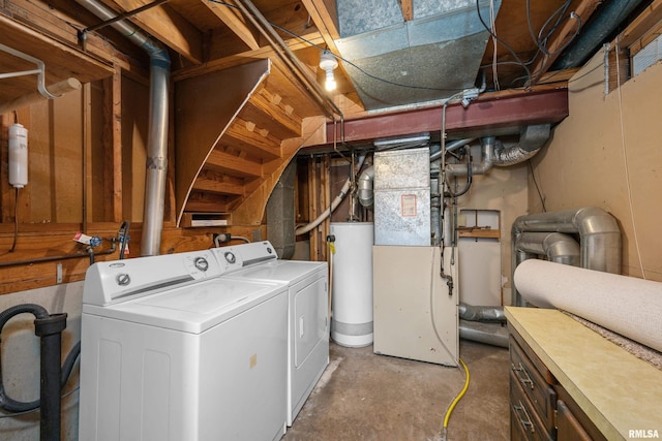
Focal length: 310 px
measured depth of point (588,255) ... 1.71m
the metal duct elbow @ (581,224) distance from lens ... 1.78m
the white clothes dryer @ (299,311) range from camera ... 1.94m
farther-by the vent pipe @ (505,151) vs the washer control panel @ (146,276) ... 1.11m
